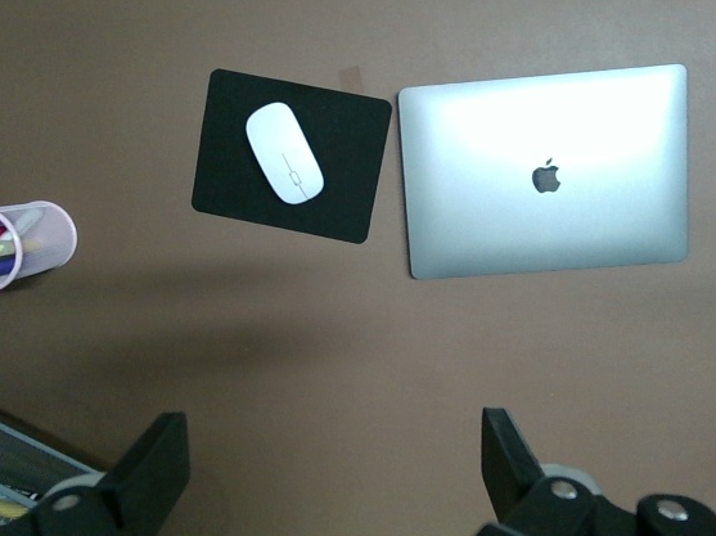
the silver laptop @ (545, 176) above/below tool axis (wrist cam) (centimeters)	9.0 up
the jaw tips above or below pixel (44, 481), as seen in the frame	above
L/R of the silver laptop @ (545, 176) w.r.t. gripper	right
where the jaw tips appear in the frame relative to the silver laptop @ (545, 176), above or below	below
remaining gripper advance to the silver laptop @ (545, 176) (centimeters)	38.3
